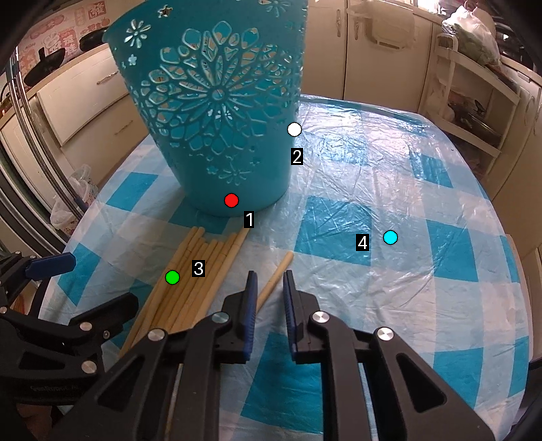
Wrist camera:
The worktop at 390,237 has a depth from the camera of 14 centimeters.
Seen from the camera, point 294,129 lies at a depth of 13 centimeters.
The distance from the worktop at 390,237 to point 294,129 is 11 centimeters.
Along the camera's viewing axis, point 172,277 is 13 centimeters out.
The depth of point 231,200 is 15 centimeters.
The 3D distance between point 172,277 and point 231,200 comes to 7 centimeters.
